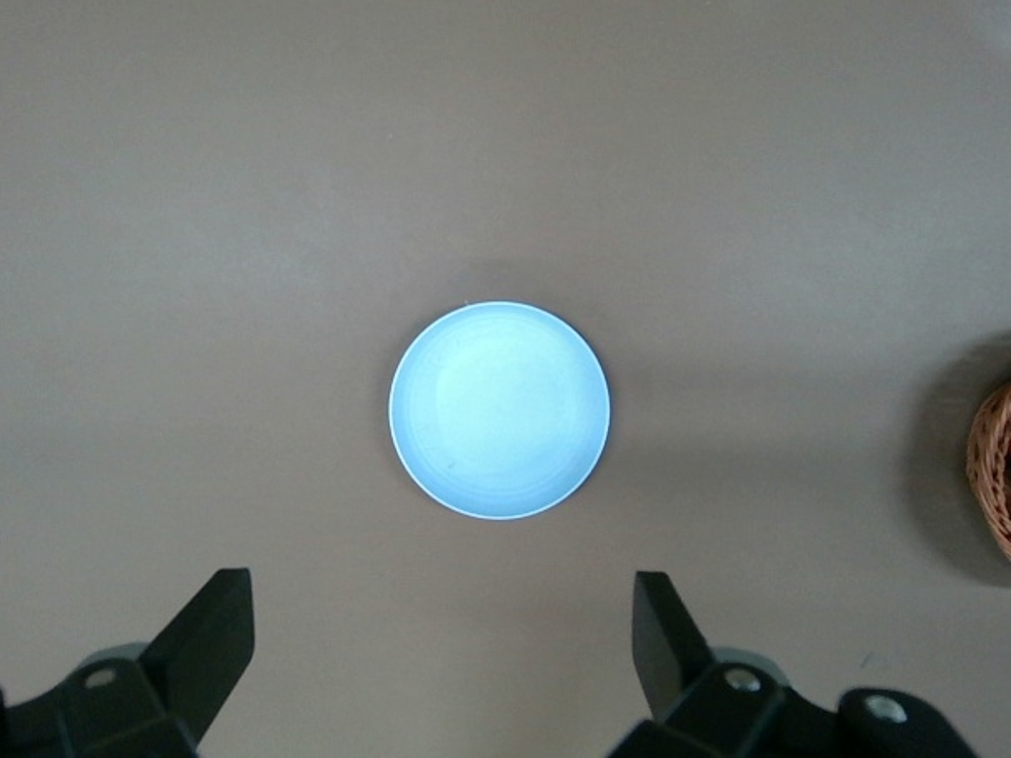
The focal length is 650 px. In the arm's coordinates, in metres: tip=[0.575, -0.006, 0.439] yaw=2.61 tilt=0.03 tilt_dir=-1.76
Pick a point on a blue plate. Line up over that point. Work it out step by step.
Blue plate: at (498, 398)
Where the gripper would land: (478, 406)
Gap right in the picture: about 0.018 m
Gap up in the picture: about 0.006 m
Picture right, in the arm's axes = (cos(yaw), sin(yaw)) = (cos(2.61), sin(2.61)) = (-0.862, 0.507)
Picture up, in the arm's axes = (-sin(yaw), cos(yaw)) = (-0.507, -0.862)
Move = gap right * picture right + gap up * picture up = 0.018 * (-0.862, 0.507) + 0.006 * (-0.507, -0.862) = (-0.019, 0.004) m
New position = tip + move = (0.575, -0.006) + (-0.019, 0.004) = (0.556, -0.002) m
Length of the move = sqrt((-0.019)^2 + 0.004^2) = 0.019 m
Lined up before the move (within 0.02 m)? 0.019 < 0.02, so yes
